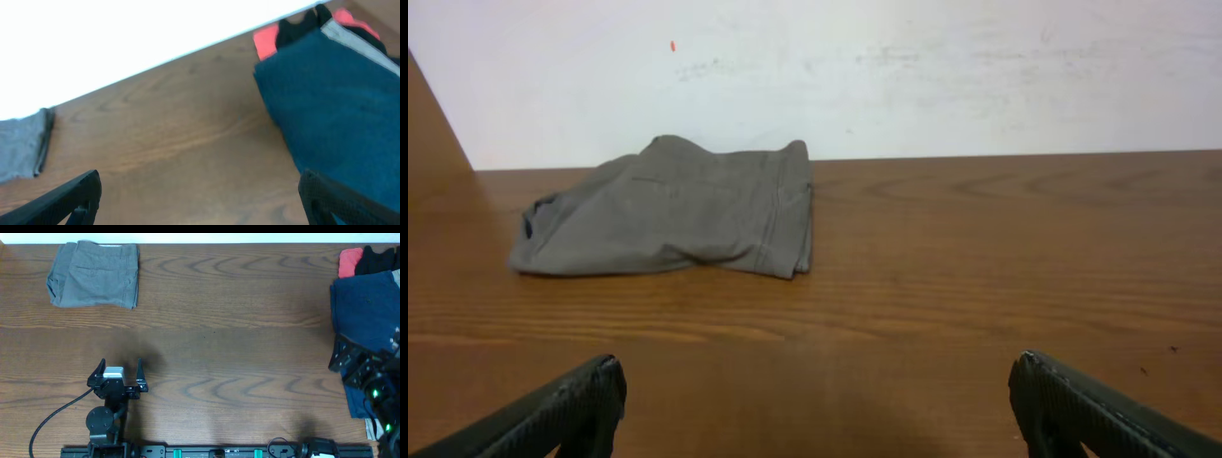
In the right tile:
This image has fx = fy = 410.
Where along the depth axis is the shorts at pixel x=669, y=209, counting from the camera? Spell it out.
forty-four centimetres

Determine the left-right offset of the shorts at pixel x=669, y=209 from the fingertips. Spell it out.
sixteen centimetres to the left

